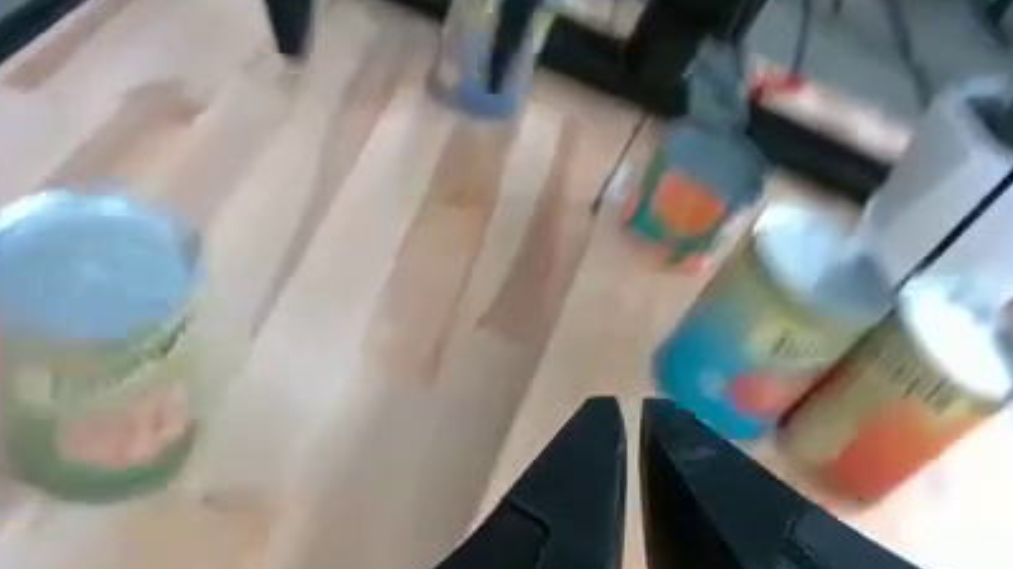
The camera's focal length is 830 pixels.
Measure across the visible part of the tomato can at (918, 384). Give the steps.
True size ≈ 10.7 cm
Edge pixels: (829, 482), (988, 309)
Apparent size = sqrt((988 - 829)^2 + (482 - 309)^2) = 235 px
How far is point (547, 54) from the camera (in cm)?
64.3
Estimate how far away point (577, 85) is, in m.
0.650
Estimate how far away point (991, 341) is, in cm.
36.3
